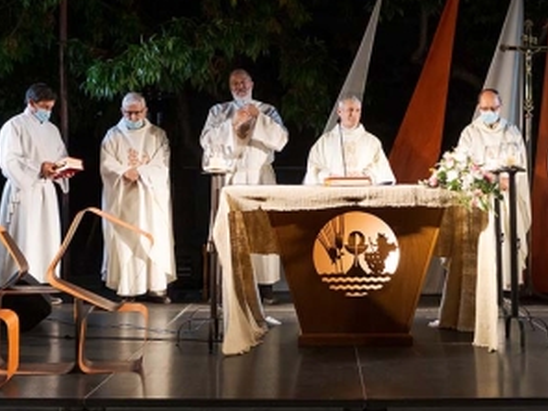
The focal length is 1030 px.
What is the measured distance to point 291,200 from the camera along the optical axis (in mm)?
6165

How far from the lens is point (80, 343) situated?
5381mm

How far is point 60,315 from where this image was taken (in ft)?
26.7

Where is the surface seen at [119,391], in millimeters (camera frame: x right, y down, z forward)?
(-737, 889, 5009)

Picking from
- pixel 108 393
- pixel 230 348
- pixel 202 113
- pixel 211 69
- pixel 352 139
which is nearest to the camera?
pixel 108 393

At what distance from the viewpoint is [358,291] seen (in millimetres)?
6419

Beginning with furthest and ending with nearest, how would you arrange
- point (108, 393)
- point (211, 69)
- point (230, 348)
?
point (211, 69)
point (230, 348)
point (108, 393)

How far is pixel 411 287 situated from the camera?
6401 mm

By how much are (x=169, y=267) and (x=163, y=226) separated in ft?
1.24

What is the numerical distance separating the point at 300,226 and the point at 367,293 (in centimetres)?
59

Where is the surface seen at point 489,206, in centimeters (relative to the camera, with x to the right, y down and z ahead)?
(131, 1, 621)

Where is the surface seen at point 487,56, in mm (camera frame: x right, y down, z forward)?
(2521, -1757, 12013)

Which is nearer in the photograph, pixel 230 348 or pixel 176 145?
pixel 230 348

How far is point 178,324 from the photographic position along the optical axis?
24.5 ft

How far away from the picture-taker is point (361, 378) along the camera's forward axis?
5333 millimetres

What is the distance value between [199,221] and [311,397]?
1259 cm

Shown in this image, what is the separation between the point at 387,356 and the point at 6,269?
3.89 metres

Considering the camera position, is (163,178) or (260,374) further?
(163,178)

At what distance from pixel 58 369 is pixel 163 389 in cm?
87

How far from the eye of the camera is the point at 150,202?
9088mm

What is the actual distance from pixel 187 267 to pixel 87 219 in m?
2.97

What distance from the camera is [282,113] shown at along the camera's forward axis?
452 inches

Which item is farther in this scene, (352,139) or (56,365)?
(352,139)
